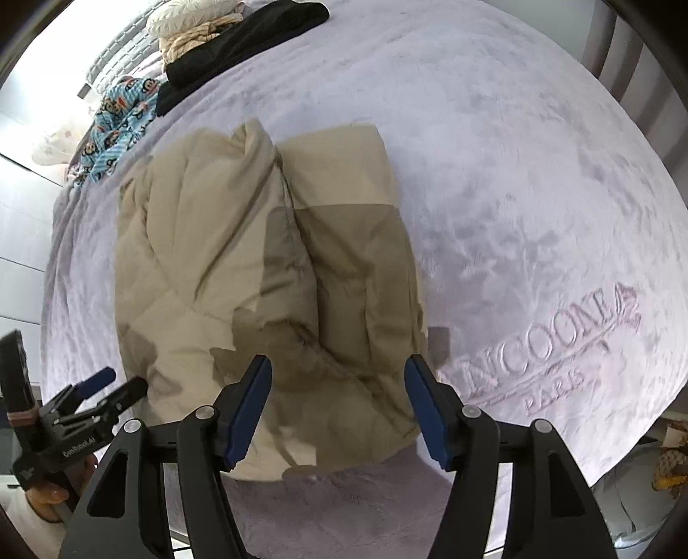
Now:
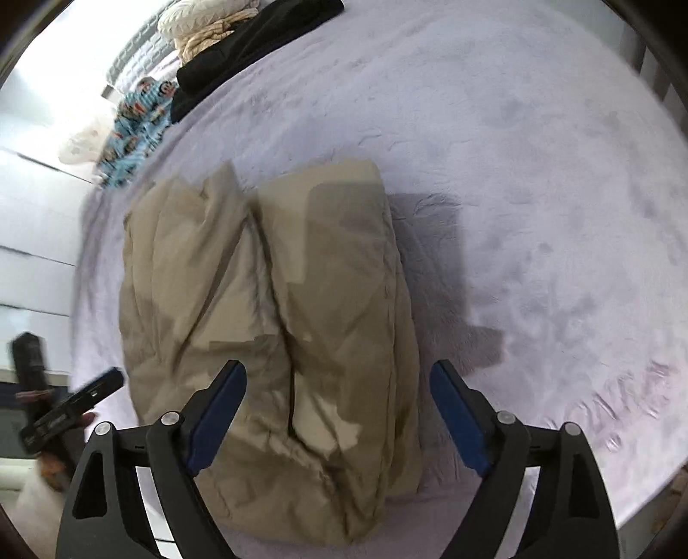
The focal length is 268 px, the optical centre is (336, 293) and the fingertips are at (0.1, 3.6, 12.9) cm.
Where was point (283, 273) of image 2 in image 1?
[308, 202]
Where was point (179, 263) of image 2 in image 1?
[214, 189]
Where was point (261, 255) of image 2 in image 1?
[286, 191]
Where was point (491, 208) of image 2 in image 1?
[465, 169]
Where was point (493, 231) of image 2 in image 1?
[468, 185]
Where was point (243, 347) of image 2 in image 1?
[275, 261]
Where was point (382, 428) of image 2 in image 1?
[408, 321]
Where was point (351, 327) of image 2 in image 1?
[374, 231]
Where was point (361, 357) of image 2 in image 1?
[386, 255]
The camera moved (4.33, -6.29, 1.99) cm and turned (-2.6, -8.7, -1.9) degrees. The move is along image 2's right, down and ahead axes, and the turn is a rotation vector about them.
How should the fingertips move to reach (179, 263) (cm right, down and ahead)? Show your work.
Same point in image 1: (214, 189)
Lens distortion: too large to triangulate
Depth by eye ≈ 14.6 cm
Right of the camera ≈ -9.9 cm
Down from the camera ≈ -1.9 cm
From the fingertips = (right, down, depth) - fingertips = (-9.9, -1.9, 14.6) - (0.1, 3.6, 12.9) = (-10.0, -5.5, 1.7) cm
Would the fingertips close on that exact spot? no
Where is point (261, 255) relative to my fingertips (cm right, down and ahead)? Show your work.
Same point in image 1: (286, 191)
Lens distortion: too large to triangulate
Depth by eye ≈ 16.1 cm
Right of the camera ≈ -4.7 cm
Down from the camera ≈ -2.4 cm
From the fingertips = (right, down, depth) - fingertips = (-4.7, -2.4, 16.1) - (0.1, 3.6, 12.9) = (-4.8, -6.0, 3.2) cm
Would the fingertips close on that exact spot? no
